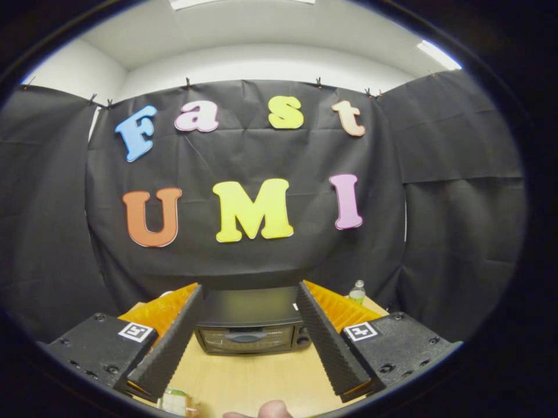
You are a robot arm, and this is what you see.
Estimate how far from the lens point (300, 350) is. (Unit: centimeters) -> I'd estimate 44.9 centimeters.
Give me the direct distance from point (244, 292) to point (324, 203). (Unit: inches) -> 24.4 inches
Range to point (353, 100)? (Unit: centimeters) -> Point (353, 100) sits about 113.9 centimeters away.
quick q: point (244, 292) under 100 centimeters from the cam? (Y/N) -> Y
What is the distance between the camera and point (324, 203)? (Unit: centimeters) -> Somewhere near 95.4 centimeters.
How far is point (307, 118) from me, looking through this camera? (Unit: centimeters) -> Its depth is about 104.1 centimeters.
